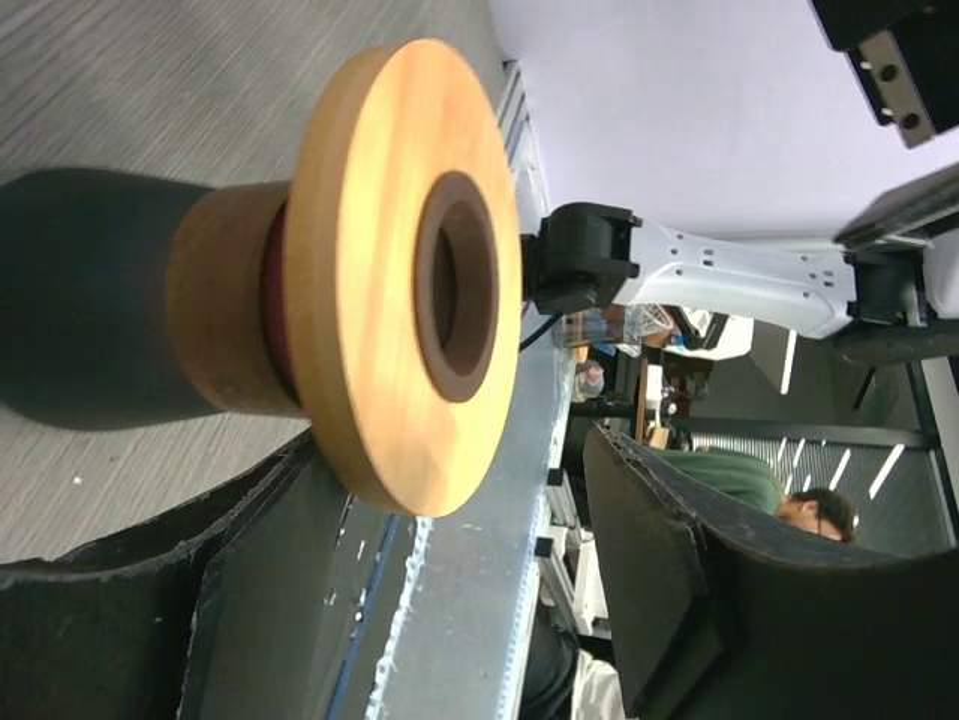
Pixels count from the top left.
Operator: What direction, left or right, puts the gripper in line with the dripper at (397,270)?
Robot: Left
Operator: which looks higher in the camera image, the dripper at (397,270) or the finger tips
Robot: The dripper at (397,270)
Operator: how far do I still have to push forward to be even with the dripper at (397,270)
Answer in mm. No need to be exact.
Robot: 13 mm
